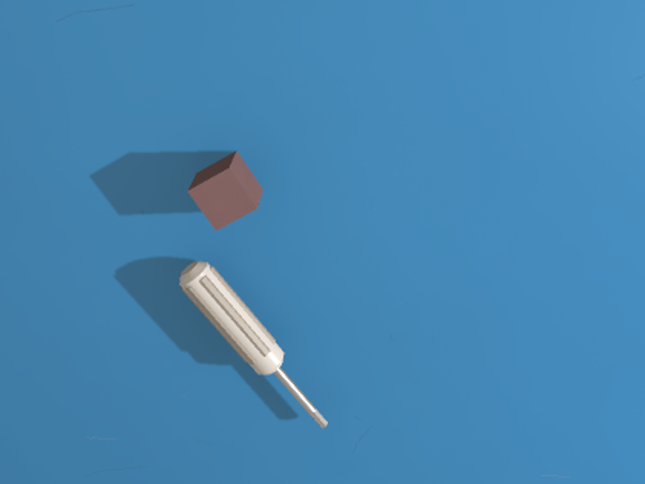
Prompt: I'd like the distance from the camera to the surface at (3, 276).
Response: 39.8cm.

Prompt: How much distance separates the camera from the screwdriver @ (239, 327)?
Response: 38.5cm.

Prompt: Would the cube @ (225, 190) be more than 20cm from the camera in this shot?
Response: Yes.

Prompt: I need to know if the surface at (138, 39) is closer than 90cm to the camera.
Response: Yes.

